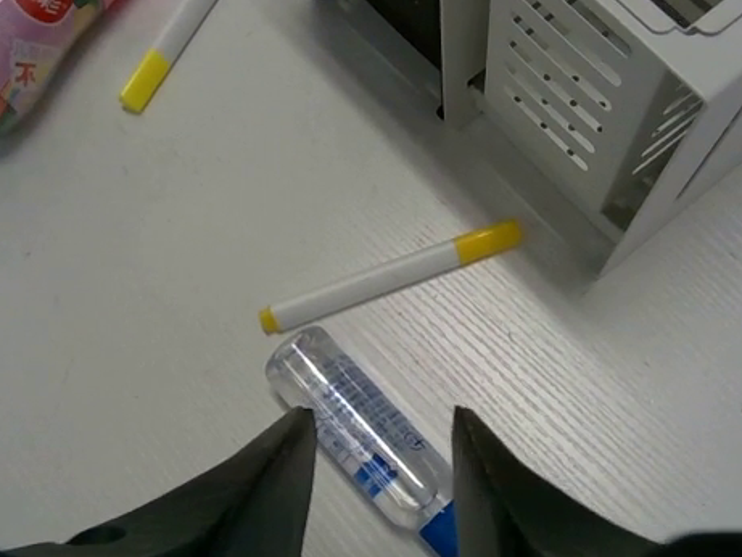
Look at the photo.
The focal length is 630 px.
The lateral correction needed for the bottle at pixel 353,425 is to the left.
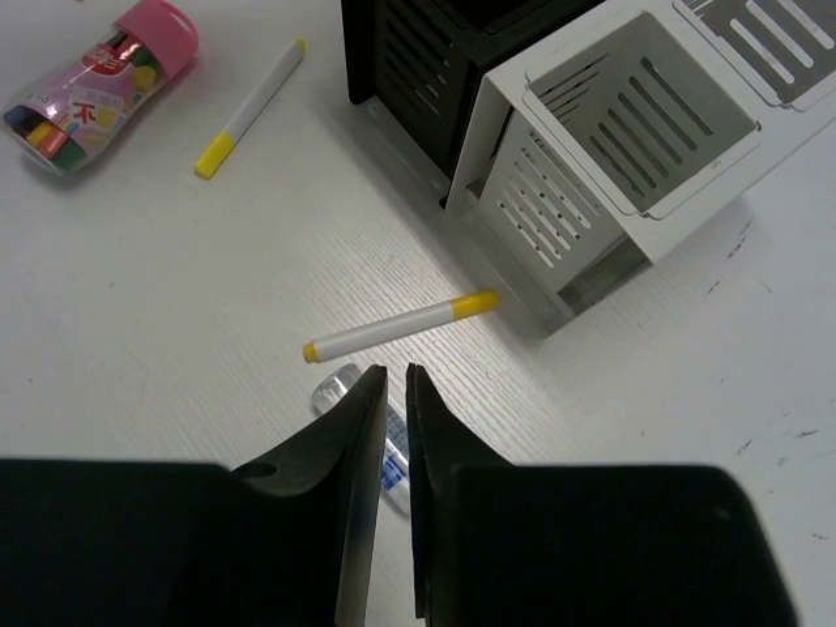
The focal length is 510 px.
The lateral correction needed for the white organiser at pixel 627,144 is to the right.
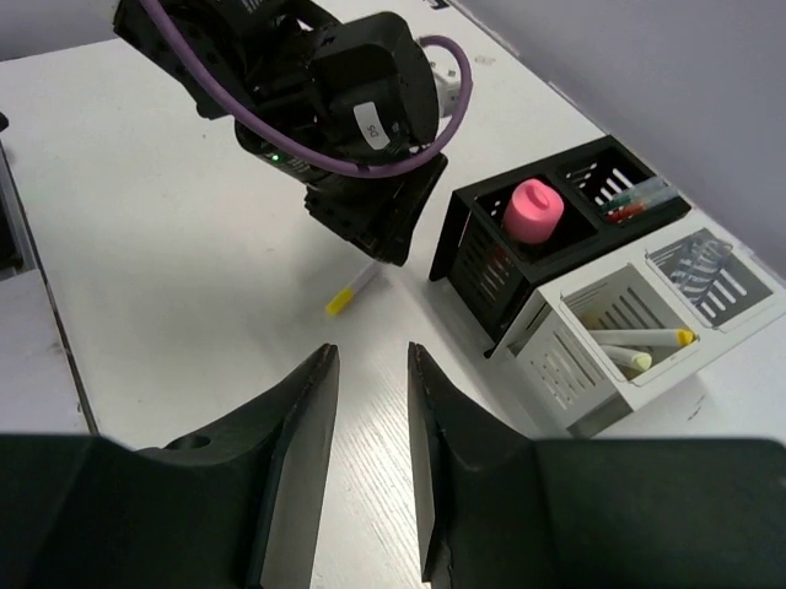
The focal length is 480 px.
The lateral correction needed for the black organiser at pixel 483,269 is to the right.
